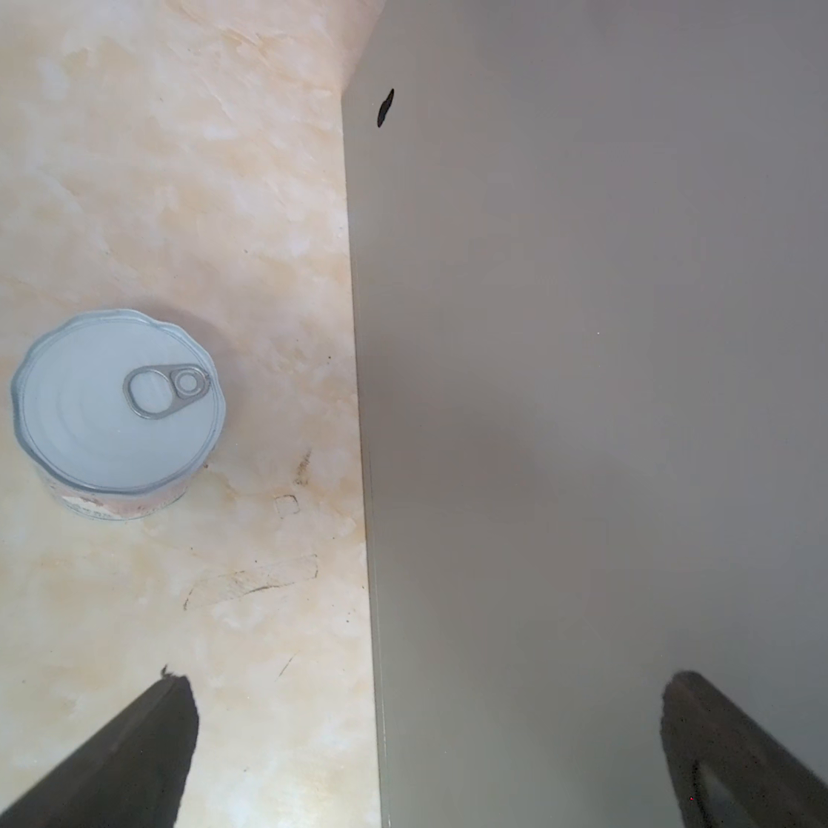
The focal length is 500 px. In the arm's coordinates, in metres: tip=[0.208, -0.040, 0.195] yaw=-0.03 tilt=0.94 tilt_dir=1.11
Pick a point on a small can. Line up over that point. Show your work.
Small can: pixel (117, 396)
Going straight down, the gripper lands at: (235, 656)
Error right in the picture: about -0.067 m
Error up in the picture: about 0.094 m
Picture right, in the arm's axes = (cos(yaw), sin(yaw)) = (cos(-0.03), sin(-0.03)) = (1.000, -0.030)
Picture up, in the arm's axes = (-sin(yaw), cos(yaw)) = (0.030, 1.000)
Move = error right * picture right + error up * picture up = -0.067 * (1.000, -0.030) + 0.094 * (0.030, 1.000) = (-0.064, 0.096) m
Target = tip + move = (0.208, -0.040) + (-0.064, 0.096) = (0.144, 0.056) m
Length of the move = sqrt((-0.064)^2 + 0.096^2) = 0.115 m
Lined up to begin with (within 0.02 m)? 0.115 >= 0.02, so no
